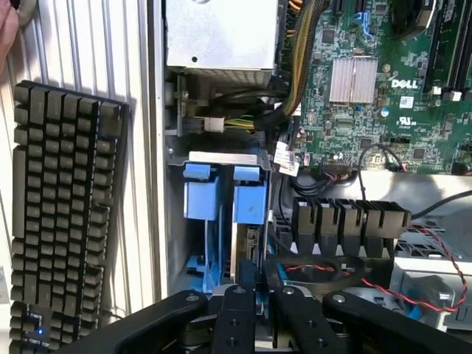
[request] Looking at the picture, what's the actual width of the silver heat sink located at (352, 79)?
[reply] It measures about 44 mm.
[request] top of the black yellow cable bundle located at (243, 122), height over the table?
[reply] Its top is 95 mm up.
